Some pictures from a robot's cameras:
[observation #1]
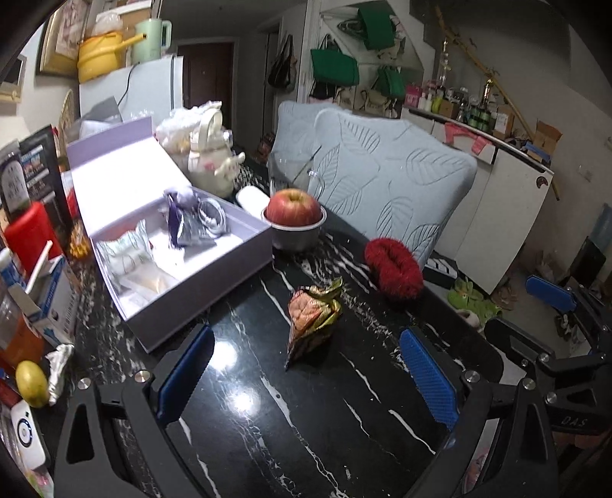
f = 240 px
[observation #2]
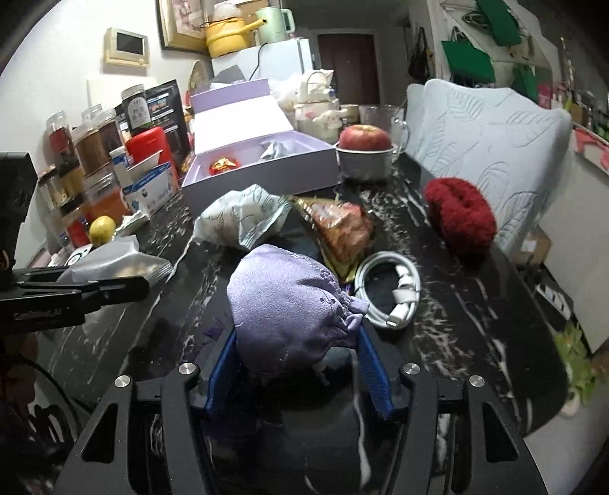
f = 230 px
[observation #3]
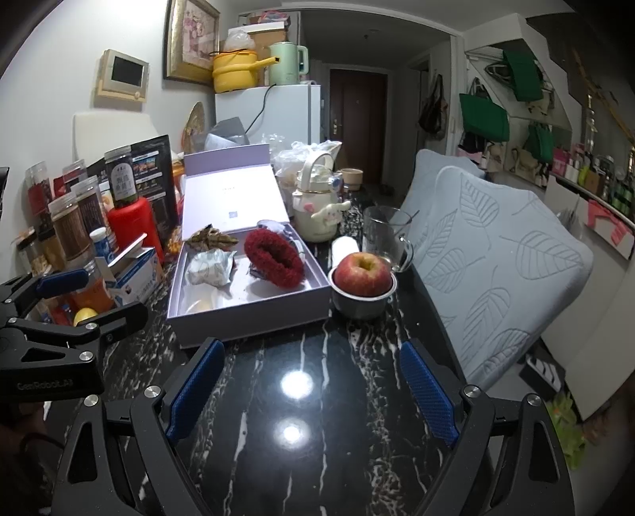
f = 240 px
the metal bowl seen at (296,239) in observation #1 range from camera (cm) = 33
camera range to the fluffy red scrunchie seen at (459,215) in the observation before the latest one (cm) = 17
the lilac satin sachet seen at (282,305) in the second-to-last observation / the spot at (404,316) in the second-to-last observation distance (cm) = 9
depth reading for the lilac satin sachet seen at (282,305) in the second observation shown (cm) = 9
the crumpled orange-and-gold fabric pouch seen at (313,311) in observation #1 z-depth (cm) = 21
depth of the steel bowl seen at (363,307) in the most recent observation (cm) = 32
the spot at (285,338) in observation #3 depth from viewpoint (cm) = 32
